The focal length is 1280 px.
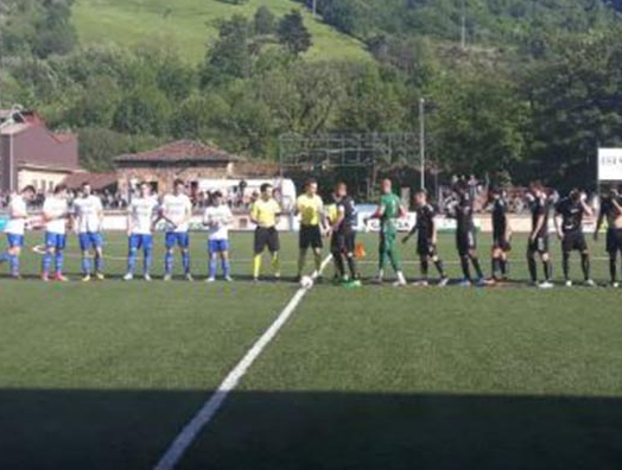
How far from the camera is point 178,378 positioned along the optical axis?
37.7 ft

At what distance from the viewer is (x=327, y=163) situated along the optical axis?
70.3 meters

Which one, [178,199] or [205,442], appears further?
[178,199]

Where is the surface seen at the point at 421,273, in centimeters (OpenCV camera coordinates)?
(217, 75, 2510)

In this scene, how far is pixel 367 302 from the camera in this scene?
19320 mm

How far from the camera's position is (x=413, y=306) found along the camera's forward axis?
1855 centimetres

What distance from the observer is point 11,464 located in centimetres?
817

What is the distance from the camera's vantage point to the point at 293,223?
47960 millimetres

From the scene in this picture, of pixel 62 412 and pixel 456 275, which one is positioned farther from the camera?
pixel 456 275

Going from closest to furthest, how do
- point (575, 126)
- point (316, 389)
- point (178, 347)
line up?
point (316, 389) → point (178, 347) → point (575, 126)

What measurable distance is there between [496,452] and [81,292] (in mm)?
13114

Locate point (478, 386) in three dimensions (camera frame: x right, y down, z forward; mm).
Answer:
(1456, 1310, 11189)

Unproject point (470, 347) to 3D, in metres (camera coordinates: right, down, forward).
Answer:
(1.71, 1.20, 13.83)

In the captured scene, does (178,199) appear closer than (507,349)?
No

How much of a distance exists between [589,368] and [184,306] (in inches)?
287

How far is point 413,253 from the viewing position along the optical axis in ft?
110

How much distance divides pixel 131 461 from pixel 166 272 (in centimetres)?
1662

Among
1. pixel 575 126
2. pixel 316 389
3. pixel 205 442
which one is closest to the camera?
pixel 205 442

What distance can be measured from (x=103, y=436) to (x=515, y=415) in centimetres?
313

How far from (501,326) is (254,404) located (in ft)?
21.1

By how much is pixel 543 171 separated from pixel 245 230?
34.1 m

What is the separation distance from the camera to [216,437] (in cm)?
888

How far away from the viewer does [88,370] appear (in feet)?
39.0
